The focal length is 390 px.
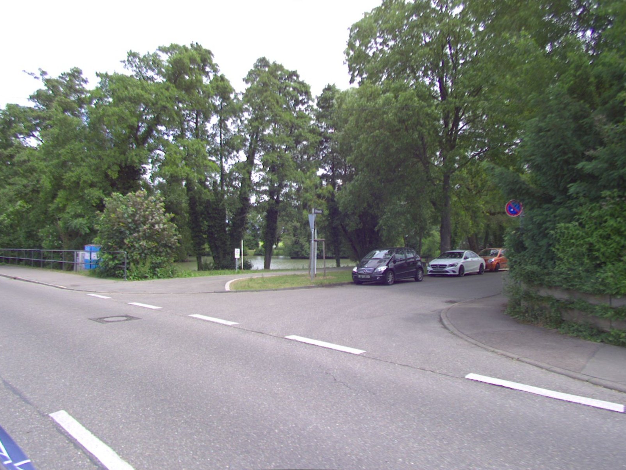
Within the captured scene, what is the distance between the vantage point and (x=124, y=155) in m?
24.9

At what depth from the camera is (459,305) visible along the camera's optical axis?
10419 millimetres

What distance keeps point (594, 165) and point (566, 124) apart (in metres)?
0.96

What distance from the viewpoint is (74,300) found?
1054cm

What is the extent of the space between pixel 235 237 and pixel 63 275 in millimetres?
15355

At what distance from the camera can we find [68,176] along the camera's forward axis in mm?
21604

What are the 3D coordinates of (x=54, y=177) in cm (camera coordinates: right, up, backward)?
(-1538, 335, -2274)

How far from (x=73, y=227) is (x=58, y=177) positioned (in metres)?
4.66

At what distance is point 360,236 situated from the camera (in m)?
42.0

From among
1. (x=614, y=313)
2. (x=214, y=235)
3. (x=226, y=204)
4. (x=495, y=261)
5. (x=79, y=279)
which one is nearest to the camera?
(x=614, y=313)

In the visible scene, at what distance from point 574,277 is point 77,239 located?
23.1 m

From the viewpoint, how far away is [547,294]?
774 cm

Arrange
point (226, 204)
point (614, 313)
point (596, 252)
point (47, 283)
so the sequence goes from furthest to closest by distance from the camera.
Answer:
point (226, 204), point (47, 283), point (596, 252), point (614, 313)

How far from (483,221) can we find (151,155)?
73.8 feet

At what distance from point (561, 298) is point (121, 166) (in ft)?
80.4

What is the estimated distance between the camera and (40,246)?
88.1 feet

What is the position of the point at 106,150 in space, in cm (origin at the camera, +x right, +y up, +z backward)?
(-1294, 515, -2402)

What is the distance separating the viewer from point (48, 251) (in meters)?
23.0

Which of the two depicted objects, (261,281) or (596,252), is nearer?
(596,252)

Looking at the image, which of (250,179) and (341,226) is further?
(341,226)

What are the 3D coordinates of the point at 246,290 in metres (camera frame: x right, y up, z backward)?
(-2.40, -1.94, -13.93)

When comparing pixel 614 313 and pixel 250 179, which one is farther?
pixel 250 179

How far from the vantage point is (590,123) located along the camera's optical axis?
25.9 feet
